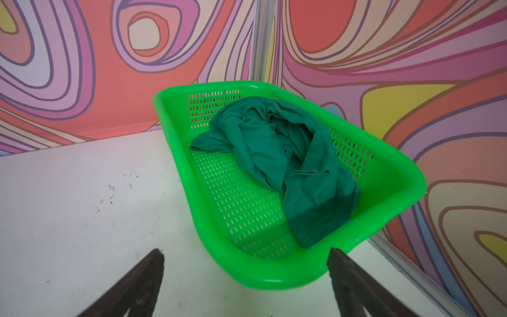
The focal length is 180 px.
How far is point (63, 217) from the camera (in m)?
0.234
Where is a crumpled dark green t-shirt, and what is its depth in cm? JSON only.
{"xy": [288, 159], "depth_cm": 28.5}
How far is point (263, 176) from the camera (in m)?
0.272
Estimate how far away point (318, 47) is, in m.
0.325
